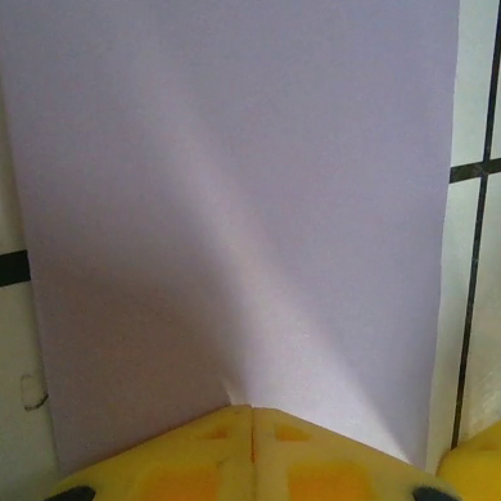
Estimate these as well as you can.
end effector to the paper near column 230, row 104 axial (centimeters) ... 1.0
